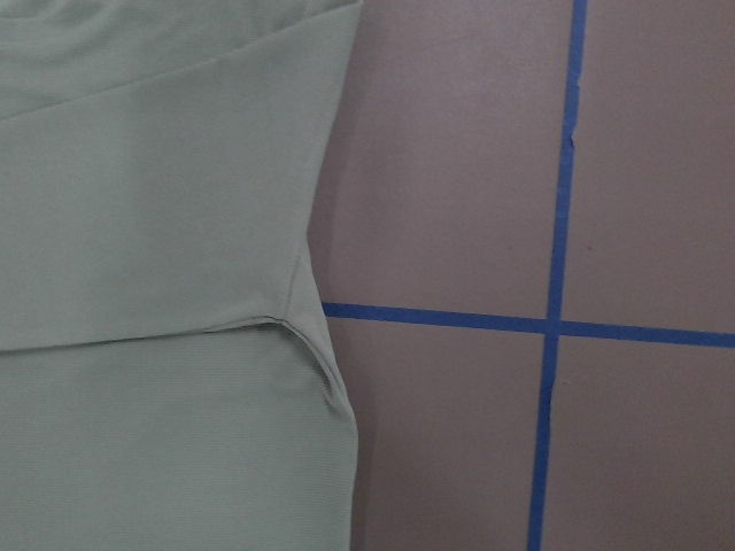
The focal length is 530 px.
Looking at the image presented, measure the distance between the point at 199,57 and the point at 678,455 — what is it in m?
0.429

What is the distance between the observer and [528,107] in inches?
14.59

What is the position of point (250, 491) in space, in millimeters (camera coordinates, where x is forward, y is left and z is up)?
(356, 79, -146)

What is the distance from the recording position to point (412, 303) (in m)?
0.365

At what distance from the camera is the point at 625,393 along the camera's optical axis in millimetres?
365

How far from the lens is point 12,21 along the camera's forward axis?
365 mm

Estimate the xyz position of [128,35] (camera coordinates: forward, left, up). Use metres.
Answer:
(0.367, 0.167, 0.166)

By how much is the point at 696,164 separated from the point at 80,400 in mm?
452

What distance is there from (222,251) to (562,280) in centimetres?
23.4

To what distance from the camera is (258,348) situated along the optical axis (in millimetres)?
360

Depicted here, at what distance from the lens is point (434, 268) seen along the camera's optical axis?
0.365 metres

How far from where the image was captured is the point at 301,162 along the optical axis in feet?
1.200

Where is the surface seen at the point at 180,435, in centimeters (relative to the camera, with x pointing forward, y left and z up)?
(35.6, 12.6, -10.9)

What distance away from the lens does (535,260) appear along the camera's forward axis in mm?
367

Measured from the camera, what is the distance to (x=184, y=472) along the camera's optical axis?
1.167 ft

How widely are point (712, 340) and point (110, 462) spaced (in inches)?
16.49

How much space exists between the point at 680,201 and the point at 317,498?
12.68 inches

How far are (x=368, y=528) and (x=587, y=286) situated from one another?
0.223 metres
